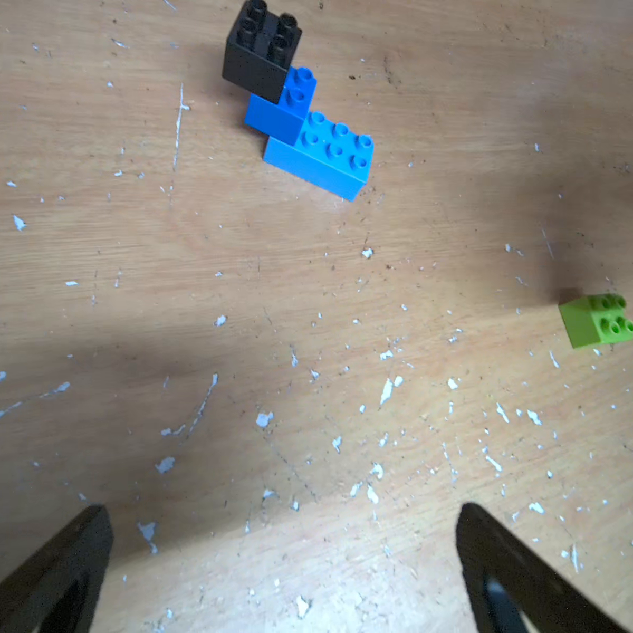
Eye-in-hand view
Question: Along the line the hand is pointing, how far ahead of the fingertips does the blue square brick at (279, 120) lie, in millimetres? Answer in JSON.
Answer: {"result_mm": 157}

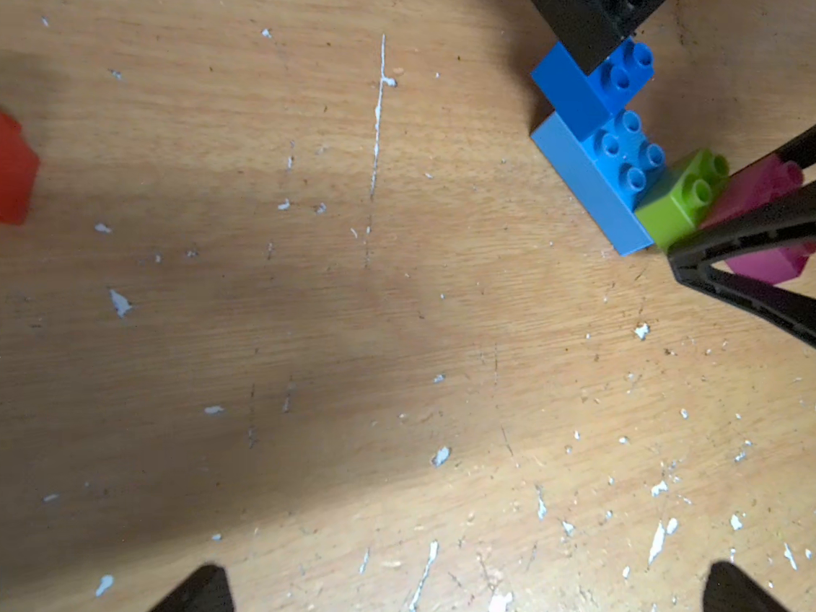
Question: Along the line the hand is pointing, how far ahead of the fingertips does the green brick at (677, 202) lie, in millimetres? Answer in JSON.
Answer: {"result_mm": 113}

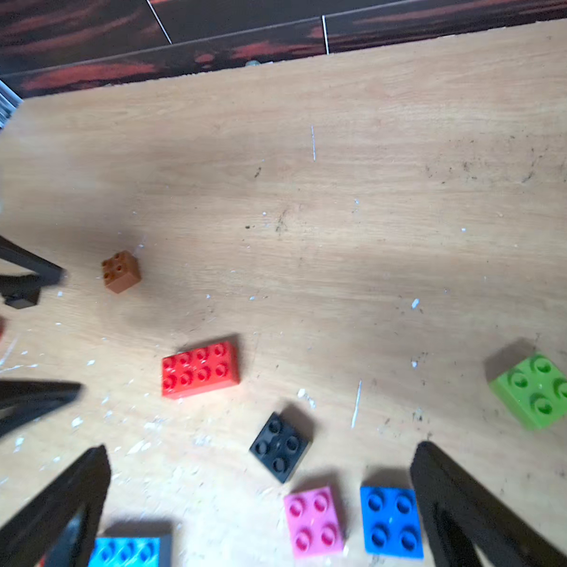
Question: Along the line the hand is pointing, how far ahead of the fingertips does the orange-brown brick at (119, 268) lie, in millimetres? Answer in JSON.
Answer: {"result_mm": 247}

